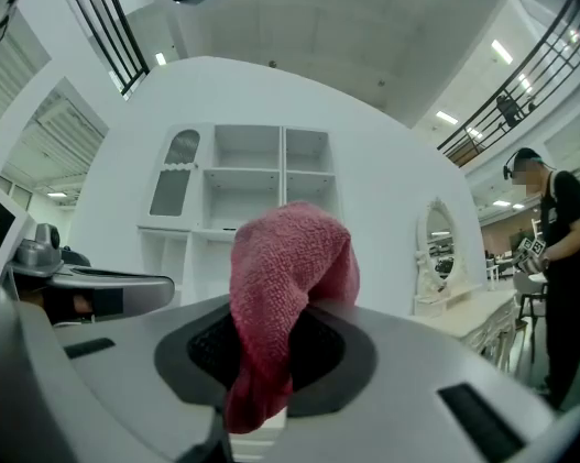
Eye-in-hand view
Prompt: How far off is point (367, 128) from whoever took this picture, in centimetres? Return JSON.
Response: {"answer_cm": 127.0}

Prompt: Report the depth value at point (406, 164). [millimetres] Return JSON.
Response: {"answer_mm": 1235}

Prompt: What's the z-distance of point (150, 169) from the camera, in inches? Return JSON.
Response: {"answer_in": 36.2}

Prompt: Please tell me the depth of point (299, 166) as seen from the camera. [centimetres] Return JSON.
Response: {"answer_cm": 104.9}

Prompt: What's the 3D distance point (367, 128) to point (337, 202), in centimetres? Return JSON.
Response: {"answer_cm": 102.4}

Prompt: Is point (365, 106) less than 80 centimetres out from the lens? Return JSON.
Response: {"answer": false}

